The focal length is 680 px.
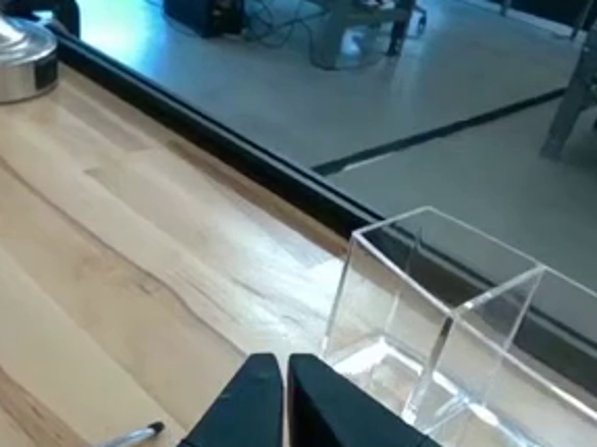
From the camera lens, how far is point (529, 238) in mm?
2293

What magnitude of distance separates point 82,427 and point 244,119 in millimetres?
2476

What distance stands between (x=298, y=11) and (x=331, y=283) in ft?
11.721

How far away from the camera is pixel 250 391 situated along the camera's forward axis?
0.087 metres

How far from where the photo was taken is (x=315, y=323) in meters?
0.356

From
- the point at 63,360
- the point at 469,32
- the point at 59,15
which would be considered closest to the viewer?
the point at 63,360

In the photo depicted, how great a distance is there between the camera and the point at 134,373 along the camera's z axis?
0.979ft

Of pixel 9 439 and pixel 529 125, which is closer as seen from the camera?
pixel 9 439

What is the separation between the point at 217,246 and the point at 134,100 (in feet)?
0.692

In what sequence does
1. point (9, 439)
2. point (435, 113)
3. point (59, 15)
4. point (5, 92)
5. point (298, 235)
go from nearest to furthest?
point (9, 439)
point (298, 235)
point (5, 92)
point (59, 15)
point (435, 113)

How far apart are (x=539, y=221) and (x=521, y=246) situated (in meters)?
0.229

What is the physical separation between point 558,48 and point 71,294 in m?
4.639

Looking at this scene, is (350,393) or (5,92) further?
(5,92)

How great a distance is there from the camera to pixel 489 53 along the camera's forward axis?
4139 millimetres

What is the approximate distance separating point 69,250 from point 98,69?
0.261m

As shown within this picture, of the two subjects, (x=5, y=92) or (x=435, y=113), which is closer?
(x=5, y=92)

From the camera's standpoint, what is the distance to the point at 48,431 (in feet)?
0.853

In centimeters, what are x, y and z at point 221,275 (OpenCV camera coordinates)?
(-4.4, 2.9, 37.6)

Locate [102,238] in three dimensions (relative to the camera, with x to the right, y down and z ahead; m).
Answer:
(-0.114, 0.008, 0.385)

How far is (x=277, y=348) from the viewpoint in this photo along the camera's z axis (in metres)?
0.333

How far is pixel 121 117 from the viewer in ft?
1.741

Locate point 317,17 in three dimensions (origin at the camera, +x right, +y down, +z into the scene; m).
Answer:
(0.090, -1.102, 3.746)

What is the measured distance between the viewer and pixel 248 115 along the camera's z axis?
2.737m
